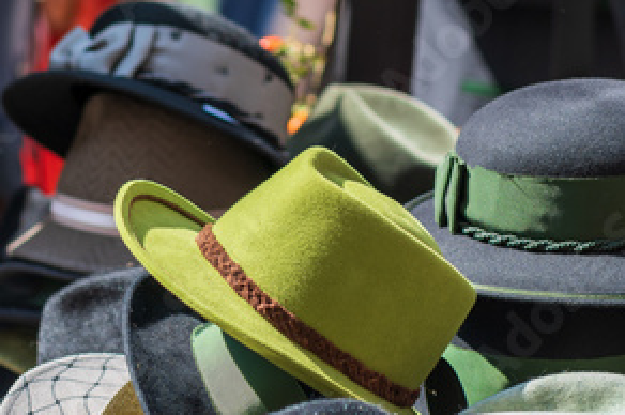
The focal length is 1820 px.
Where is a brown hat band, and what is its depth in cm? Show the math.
Pixel: (298, 326)
Opposite edges: (197, 244), (412, 405)
Apparent size = sqrt((412 - 197)^2 + (405 - 244)^2) = 269 px
True size ≈ 19.7 cm
Distance from the camera = focal length * true size / apparent size = 1820 * 19.7 / 269 = 133.3 cm
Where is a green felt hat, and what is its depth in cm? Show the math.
Pixel: (313, 281)
Opposite edges: (120, 191), (446, 341)
Apparent size = sqrt((446 - 120)^2 + (341 - 191)^2) = 359 px
True size ≈ 26.8 cm
Distance from the camera = focal length * true size / apparent size = 1820 * 26.8 / 359 = 135.9 cm
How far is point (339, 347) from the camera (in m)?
1.338
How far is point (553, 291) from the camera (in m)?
1.414
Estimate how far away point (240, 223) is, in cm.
140.7
